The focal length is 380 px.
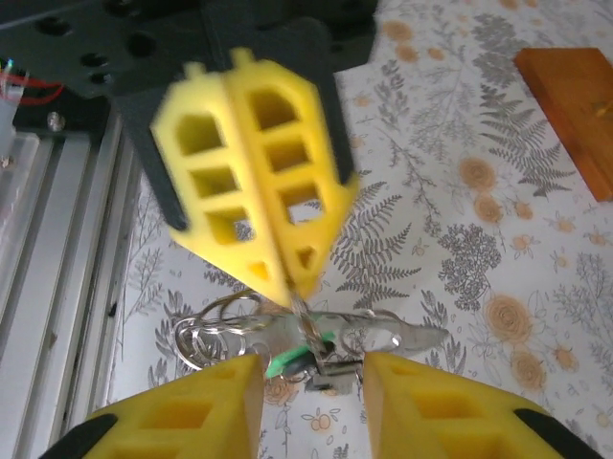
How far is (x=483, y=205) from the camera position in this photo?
0.362 metres

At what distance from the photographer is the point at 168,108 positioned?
88mm

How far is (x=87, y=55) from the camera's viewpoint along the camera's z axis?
93mm

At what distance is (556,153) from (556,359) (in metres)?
0.230

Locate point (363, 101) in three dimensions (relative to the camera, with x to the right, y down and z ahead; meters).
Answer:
(0.058, -0.136, 0.398)

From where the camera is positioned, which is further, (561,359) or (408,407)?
(561,359)

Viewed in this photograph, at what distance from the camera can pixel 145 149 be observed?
0.299ft

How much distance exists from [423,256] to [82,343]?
27.3cm

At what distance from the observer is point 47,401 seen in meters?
0.238

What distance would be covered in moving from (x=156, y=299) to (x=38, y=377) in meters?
0.086

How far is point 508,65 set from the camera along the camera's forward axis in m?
0.466

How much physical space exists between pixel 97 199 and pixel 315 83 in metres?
0.278

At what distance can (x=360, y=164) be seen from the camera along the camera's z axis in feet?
1.182

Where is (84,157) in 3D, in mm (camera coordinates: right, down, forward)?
(-194, -62, 319)

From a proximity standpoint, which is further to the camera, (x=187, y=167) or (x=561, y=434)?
(x=187, y=167)

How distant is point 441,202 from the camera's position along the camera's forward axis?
356 millimetres

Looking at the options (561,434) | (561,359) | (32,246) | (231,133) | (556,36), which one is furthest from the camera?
(556,36)
